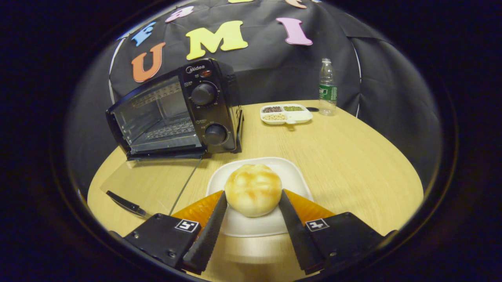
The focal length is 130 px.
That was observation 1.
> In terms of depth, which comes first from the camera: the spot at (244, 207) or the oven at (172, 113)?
The spot at (244, 207).
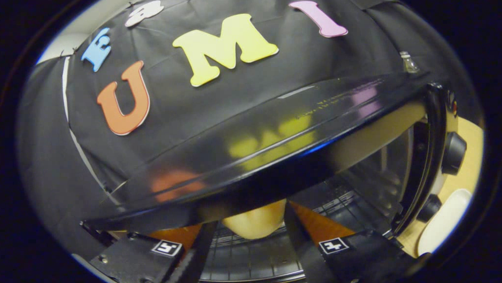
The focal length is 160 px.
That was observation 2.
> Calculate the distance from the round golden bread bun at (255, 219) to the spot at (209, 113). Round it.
About 48 cm.
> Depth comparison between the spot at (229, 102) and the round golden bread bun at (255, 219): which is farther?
The spot at (229, 102).
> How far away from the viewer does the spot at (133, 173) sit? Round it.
About 53 cm.
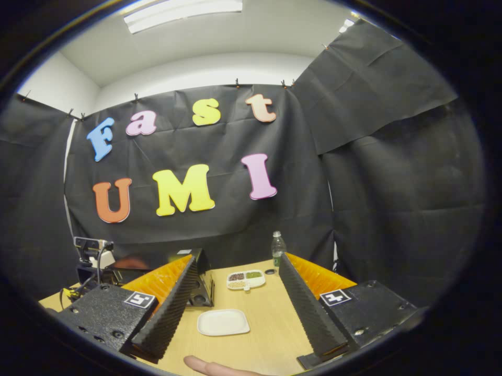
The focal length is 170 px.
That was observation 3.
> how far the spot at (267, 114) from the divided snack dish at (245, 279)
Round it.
About 118 cm.
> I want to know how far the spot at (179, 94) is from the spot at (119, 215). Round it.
About 108 cm.
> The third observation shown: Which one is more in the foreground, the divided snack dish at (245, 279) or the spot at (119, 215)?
The divided snack dish at (245, 279).
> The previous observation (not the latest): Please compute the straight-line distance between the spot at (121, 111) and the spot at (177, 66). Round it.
About 32 cm.
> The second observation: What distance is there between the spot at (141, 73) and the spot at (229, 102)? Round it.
About 41 cm.
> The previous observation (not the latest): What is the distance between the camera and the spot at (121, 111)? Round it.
About 48 cm.
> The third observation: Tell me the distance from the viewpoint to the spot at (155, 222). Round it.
About 85 cm.
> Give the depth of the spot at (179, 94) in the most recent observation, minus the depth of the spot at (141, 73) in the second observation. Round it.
56 cm.
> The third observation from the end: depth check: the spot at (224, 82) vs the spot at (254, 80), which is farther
The spot at (254, 80).
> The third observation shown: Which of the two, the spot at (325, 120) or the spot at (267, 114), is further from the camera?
The spot at (267, 114).
